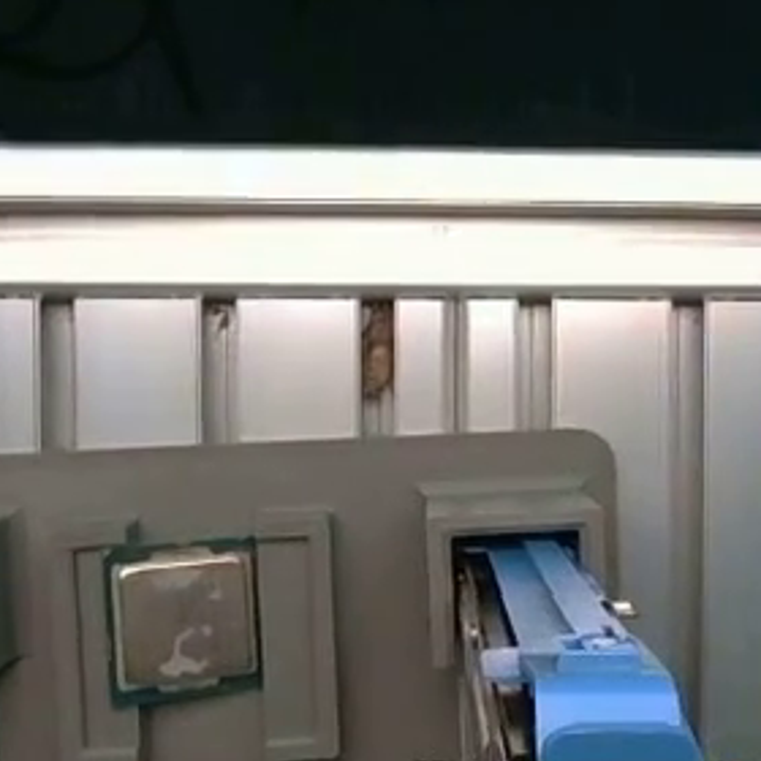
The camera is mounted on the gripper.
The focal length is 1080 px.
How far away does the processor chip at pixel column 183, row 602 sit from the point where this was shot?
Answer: 10.0in.
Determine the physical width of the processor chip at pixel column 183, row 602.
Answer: 1.3in.
